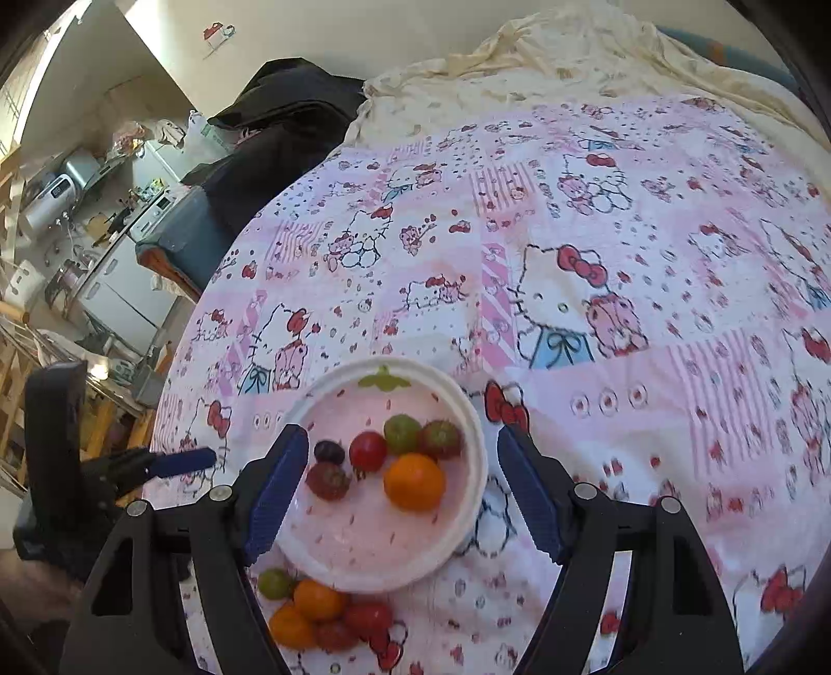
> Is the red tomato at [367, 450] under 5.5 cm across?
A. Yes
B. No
A.
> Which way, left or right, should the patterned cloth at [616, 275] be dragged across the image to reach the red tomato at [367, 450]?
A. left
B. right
A.
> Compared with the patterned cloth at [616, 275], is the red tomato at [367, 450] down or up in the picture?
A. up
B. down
B.
